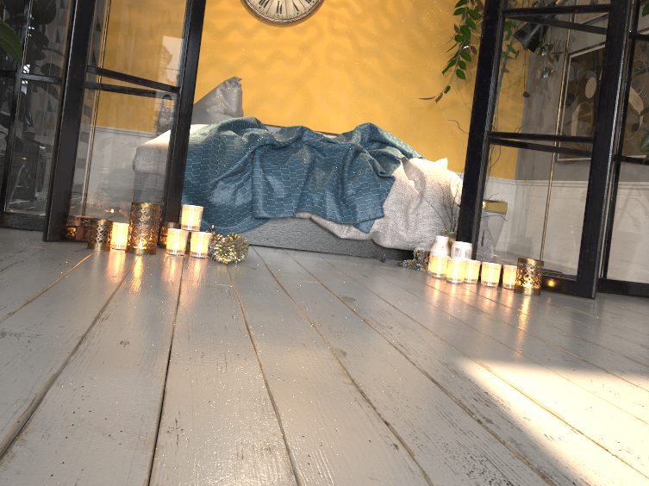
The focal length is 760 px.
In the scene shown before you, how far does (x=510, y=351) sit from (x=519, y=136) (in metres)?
1.74

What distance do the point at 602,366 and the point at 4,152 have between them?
2.48 metres

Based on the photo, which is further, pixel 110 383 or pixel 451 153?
pixel 451 153

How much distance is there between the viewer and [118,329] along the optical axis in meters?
1.49

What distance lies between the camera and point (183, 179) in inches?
128

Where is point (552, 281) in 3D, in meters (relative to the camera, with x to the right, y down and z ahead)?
(0.96, 0.16, 3.23)

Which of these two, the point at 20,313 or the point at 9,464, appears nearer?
the point at 9,464

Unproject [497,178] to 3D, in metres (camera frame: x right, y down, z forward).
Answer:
(0.77, -0.29, 3.39)

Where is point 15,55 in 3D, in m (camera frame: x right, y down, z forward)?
(-1.10, -0.67, 2.66)

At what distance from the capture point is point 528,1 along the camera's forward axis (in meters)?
3.31

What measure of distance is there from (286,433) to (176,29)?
245cm

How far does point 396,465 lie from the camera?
0.93 meters

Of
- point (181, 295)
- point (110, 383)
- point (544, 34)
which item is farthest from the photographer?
point (544, 34)

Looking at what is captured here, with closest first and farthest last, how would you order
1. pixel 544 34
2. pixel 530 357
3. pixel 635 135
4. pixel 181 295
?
pixel 530 357 < pixel 181 295 < pixel 544 34 < pixel 635 135

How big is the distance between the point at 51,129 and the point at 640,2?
8.99 feet

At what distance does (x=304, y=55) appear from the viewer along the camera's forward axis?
19.5 feet

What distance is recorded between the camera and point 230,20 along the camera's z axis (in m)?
5.81

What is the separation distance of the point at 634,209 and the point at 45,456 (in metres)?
3.32

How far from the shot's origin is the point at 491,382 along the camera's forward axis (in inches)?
57.3

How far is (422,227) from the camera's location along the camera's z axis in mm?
3786

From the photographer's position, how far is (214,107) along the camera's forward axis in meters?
4.91

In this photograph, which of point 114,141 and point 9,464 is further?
point 114,141

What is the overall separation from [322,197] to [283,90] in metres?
2.42
